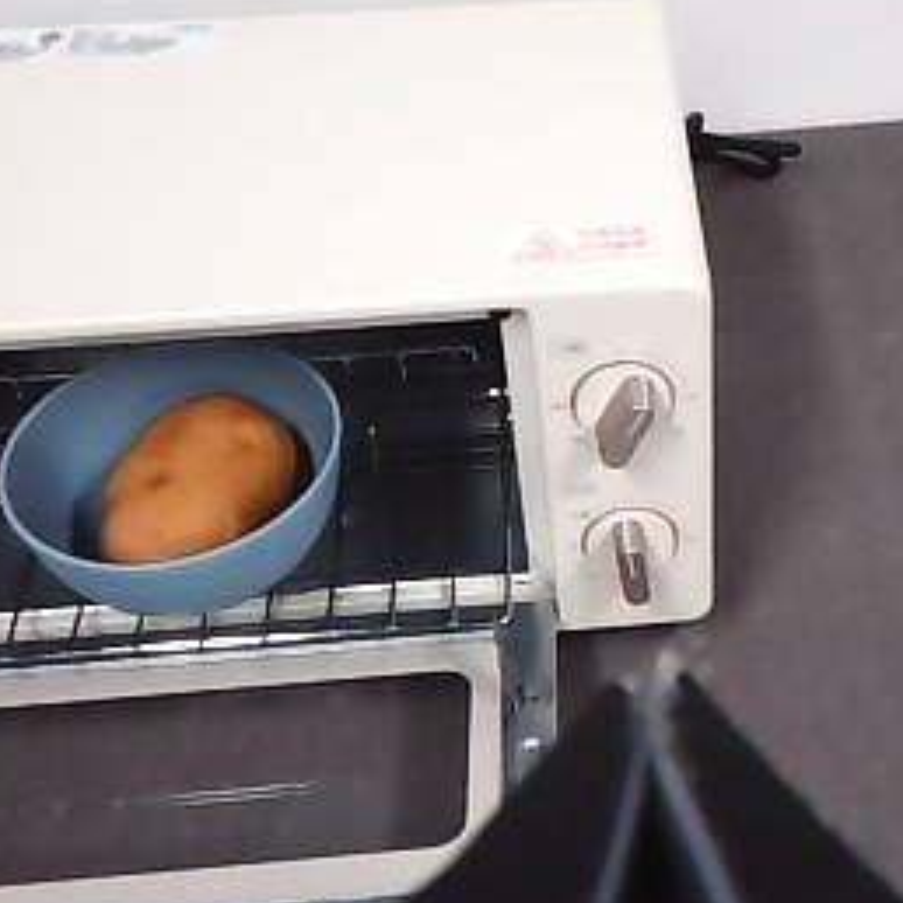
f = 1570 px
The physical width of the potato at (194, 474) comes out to 7.3 cm.
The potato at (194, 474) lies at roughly 55.7 cm from the camera.
